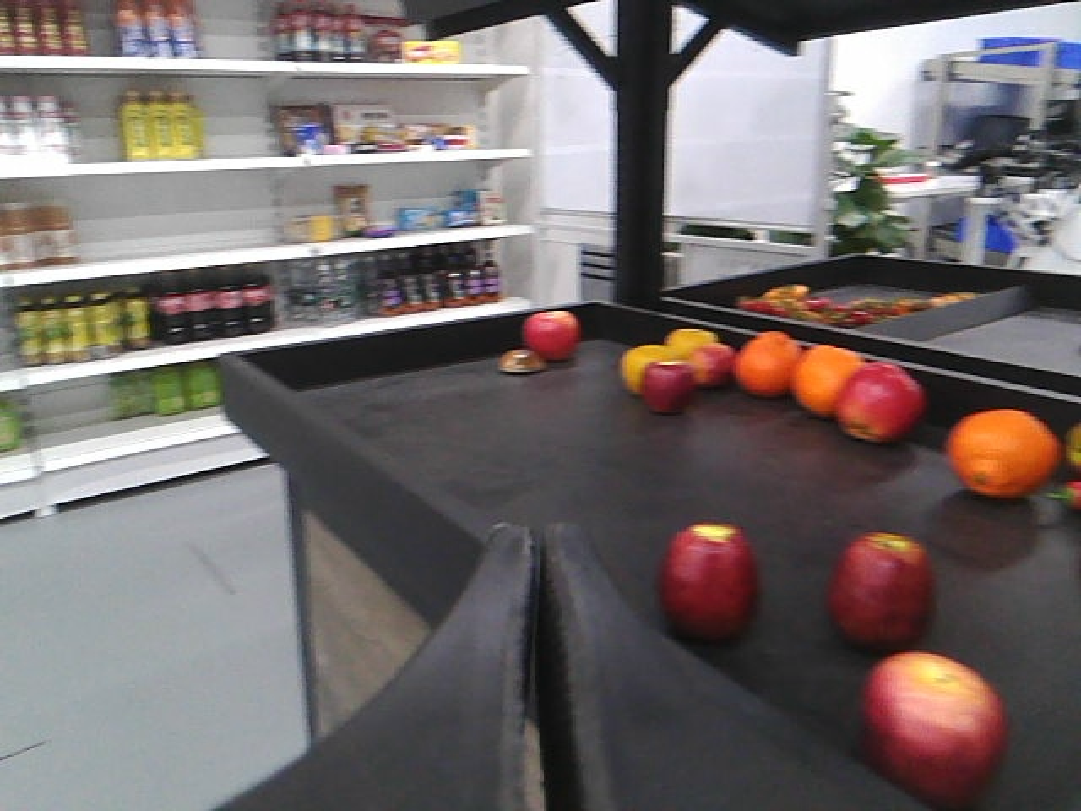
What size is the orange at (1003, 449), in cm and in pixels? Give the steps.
Actual size ≈ 9.4 cm
Edge pixels: (967, 486), (1035, 418)
Size in pixels = √((1035 − 967)² + (486 − 418)²) = 96 px
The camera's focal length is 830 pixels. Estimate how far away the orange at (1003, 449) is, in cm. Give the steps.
Distance from the camera = focal length × actual size ÷ size in pixels = 830 × 9.4 ÷ 96 = 81.3 cm
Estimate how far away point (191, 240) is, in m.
2.946
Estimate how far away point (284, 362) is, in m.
1.283
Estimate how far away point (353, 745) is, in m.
0.066
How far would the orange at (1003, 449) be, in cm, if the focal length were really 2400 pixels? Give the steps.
Distance from the camera = focal length × actual size ÷ size in pixels = 2400 × 9.4 ÷ 96 = 235.0 cm
